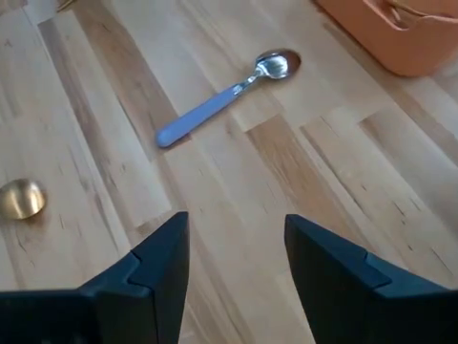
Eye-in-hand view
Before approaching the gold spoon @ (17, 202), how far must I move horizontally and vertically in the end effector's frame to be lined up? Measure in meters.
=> left by 0.185, down by 0.063
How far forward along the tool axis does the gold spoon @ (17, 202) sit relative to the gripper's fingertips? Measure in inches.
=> 5.7
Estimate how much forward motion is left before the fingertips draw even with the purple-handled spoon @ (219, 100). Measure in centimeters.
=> 19.7
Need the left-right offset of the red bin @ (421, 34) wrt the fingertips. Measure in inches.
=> right by 5.7
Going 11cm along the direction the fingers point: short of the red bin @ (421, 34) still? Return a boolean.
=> true
